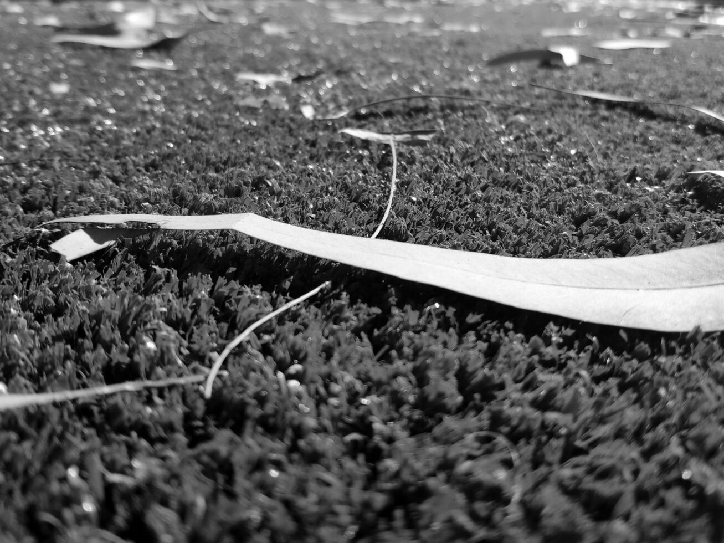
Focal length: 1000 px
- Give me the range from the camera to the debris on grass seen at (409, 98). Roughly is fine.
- 41 cm
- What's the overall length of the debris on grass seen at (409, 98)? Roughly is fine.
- 9 cm
